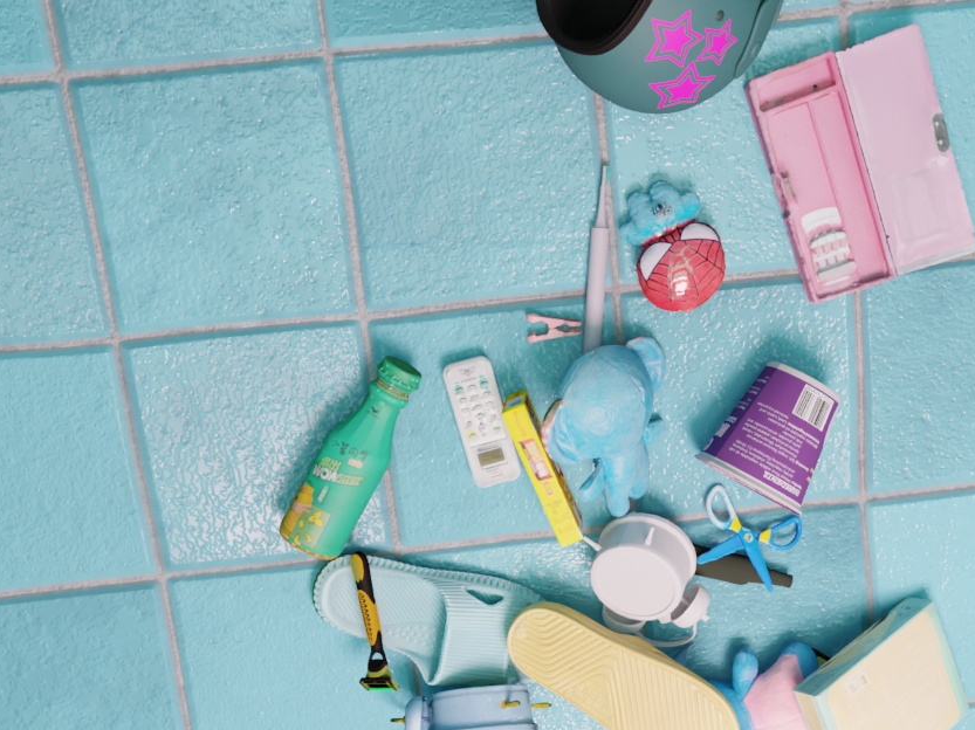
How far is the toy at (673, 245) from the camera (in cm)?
105.6
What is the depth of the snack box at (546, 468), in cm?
108.5
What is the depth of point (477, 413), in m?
1.086
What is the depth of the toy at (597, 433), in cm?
107.6
